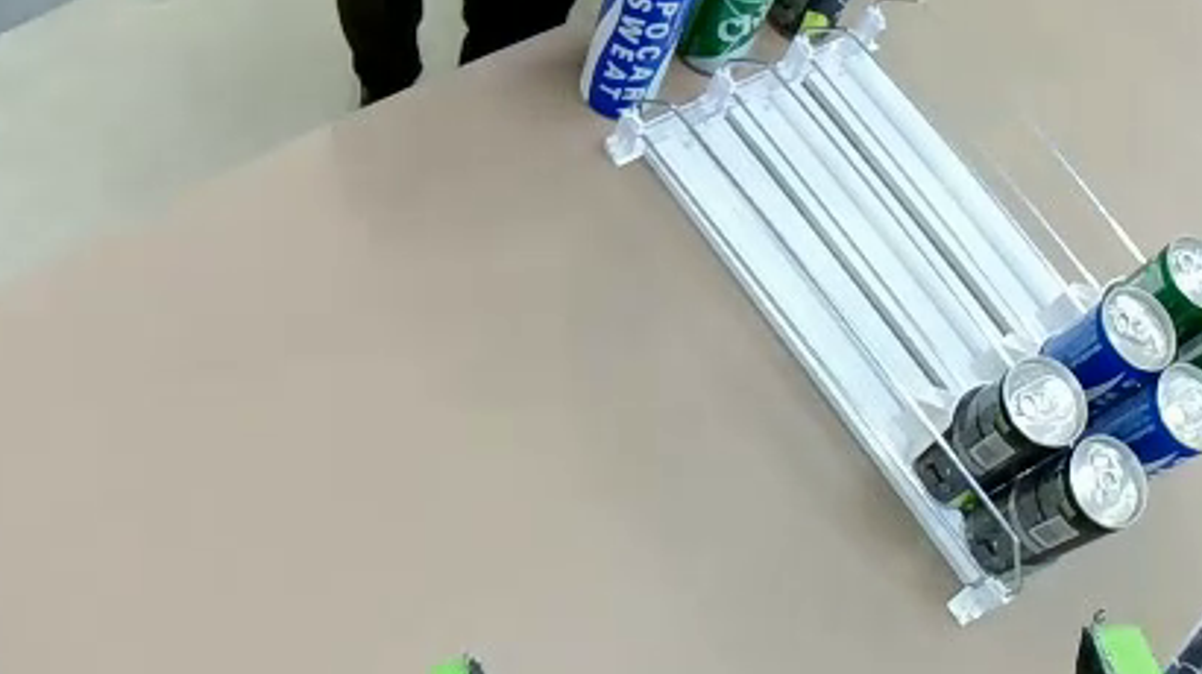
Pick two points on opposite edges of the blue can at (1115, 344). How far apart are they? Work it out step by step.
Physical span ≈ 4.9 cm
Opposite edges: (1088, 313), (1146, 380)
Span in pixels = √((1146 − 1088)² + (380 − 313)²) = 89 px
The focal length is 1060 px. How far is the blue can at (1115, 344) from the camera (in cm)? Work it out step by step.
Distance = focal length × physical span / span in pixels = 1060 × 4.9 / 89 = 58.4 cm
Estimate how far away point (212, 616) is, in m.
0.50
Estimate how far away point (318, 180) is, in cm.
61.0
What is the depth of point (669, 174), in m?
0.68
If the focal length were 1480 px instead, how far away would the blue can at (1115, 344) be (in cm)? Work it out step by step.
Distance = focal length × physical span / span in pixels = 1480 × 4.9 / 89 = 81.5 cm
